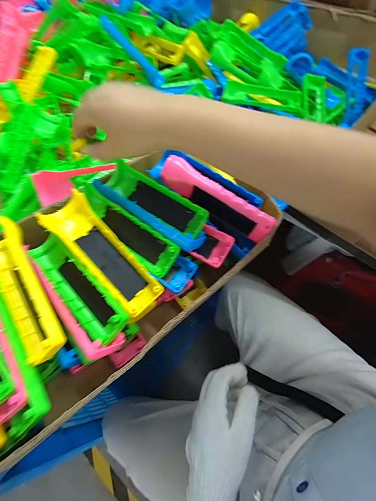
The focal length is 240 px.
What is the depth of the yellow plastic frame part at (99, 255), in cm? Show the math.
Edges: (61, 208), (154, 307)
Physical size ≈ 14.7 cm
Size in pixels = √((154 - 61)² + (307 - 208)²) = 136 px
Depth = focal length × physical size / size in pixels = 240 × 14.7 / 136 = 25.9 cm
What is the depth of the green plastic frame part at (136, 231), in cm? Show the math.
Edges: (82, 190), (176, 260)
Physical size ≈ 14.0 cm
Size in pixels = √((176 - 82)² + (260 - 190)²) = 117 px
Depth = focal length × physical size / size in pixels = 240 × 14.0 / 117 = 28.7 cm
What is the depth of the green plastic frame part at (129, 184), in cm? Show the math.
Edges: (112, 174), (202, 228)
Physical size ≈ 13.2 cm
Size in pixels = √((202 - 112)² + (228 - 174)²) = 105 px
Depth = focal length × physical size / size in pixels = 240 × 13.2 / 105 = 30.2 cm
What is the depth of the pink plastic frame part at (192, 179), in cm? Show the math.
Edges: (162, 164), (269, 233)
Physical size ≈ 16.1 cm
Size in pixels = √((269 - 162)² + (233 - 164)²) = 127 px
Depth = focal length × physical size / size in pixels = 240 × 16.1 / 127 = 30.4 cm
